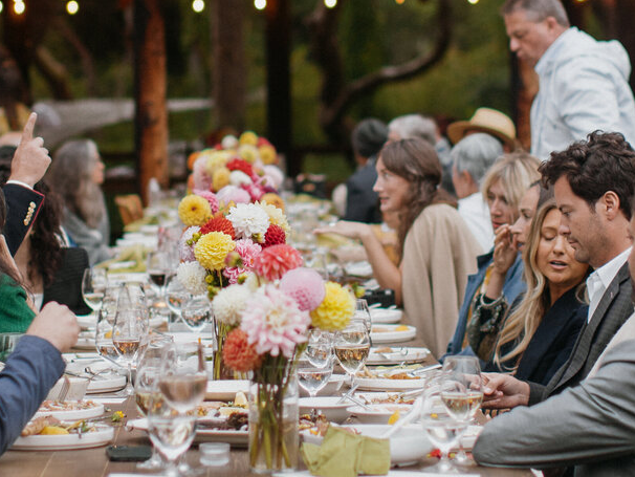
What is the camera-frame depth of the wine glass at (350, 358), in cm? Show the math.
Opposite edges: (360, 314), (342, 393)
Physical span parallel to the image plane ≈ 22.0 cm
Span in pixels = √((360 - 342)² + (393 - 314)²) = 81 px
Focal length ≈ 1480 px
Distance = focal length × physical span / span in pixels = 1480 × 22.0 / 81 = 402.0 cm
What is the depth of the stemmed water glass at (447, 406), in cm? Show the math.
Opposite edges: (472, 356), (436, 446)
Physical span parallel to the image plane ≈ 23.4 cm
Span in pixels = √((472 - 436)² + (446 - 356)²) = 97 px
Distance = focal length × physical span / span in pixels = 1480 × 23.4 / 97 = 357.0 cm
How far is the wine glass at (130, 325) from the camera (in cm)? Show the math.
Opposite edges: (137, 285), (125, 367)
Physical span parallel to the image plane ≈ 24.5 cm
Span in pixels = √((137 - 125)² + (367 - 285)²) = 83 px
Distance = focal length × physical span / span in pixels = 1480 × 24.5 / 83 = 436.9 cm
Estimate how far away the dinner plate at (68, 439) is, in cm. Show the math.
Opposite edges: (10, 448), (114, 434)
Physical span parallel to the image plane ≈ 26.4 cm
Span in pixels = √((114 - 10)² + (448 - 434)²) = 105 px
Distance = focal length × physical span / span in pixels = 1480 × 26.4 / 105 = 372.1 cm
